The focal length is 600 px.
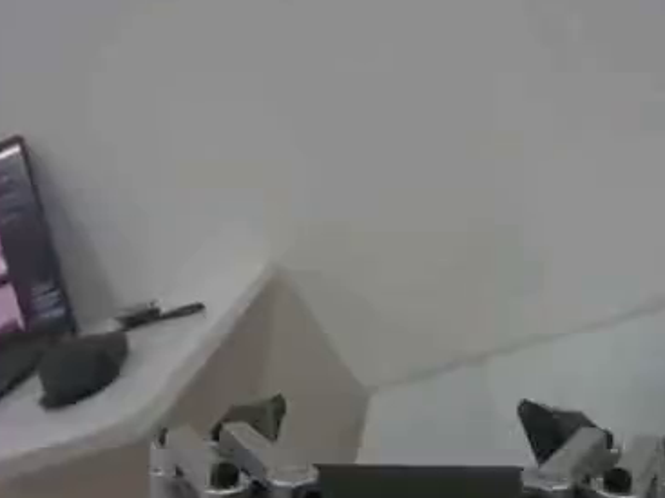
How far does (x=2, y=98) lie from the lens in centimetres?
77.2

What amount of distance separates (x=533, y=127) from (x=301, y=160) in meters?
0.267

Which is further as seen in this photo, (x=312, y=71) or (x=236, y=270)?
(x=236, y=270)

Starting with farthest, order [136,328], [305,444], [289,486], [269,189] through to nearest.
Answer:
[305,444], [269,189], [136,328], [289,486]

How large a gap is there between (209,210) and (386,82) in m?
0.267

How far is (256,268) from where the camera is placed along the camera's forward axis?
72.7 centimetres

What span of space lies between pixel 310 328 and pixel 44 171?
1.279ft

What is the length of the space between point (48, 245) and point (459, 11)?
1.828ft

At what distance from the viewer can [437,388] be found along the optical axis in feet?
2.279

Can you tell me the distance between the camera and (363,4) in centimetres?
65.3

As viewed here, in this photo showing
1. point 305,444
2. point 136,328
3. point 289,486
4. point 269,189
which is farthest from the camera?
point 305,444

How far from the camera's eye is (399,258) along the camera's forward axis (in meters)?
0.717

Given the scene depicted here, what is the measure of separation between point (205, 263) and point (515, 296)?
1.268 ft

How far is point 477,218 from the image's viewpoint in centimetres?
68.6

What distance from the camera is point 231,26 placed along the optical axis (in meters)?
0.690

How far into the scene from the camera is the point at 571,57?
0.621 metres

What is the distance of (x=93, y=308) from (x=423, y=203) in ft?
1.514

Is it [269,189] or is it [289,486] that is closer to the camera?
[289,486]

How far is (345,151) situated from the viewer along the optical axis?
69.9cm

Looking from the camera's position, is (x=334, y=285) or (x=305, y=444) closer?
(x=334, y=285)

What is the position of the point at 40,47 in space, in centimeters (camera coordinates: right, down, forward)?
(-34.4, -23.8, 74.5)

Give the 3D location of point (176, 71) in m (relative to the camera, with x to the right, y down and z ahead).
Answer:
(-0.179, -0.206, 0.718)

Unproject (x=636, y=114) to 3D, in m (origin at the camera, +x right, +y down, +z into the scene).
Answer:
(0.328, -0.144, 0.622)
